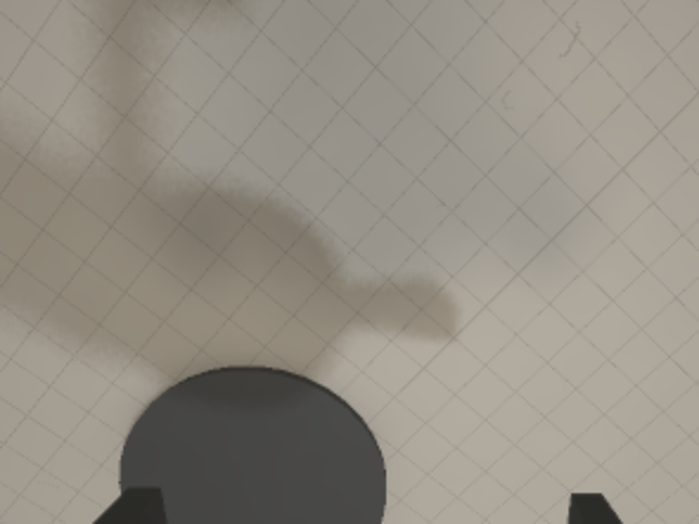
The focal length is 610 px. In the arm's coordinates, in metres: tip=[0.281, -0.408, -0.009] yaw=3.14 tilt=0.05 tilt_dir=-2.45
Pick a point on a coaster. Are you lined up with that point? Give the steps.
Coaster: pixel (259, 480)
Spot straight below the gripper: (377, 355)
Error right in the picture: about -0.039 m
Error up in the picture: about -0.043 m
Picture right, in the arm's axes = (cos(yaw), sin(yaw)) = (cos(3.14), sin(3.14)) = (-1.000, 0.002)
Picture up, in the arm's axes = (-sin(yaw), cos(yaw)) = (-0.002, -1.000)
Move = error right * picture right + error up * picture up = -0.039 * (-1.000, 0.002) + (-0.043) * (-0.002, -1.000) = (0.039, 0.043) m
Goal = tip + move = (0.281, -0.408) + (0.039, 0.043) = (0.320, -0.365) m
Distance to move = sqrt(0.039^2 + 0.043^2) = 0.058 m
Lined up (within 0.02 m)? 0.058 >= 0.02, so no
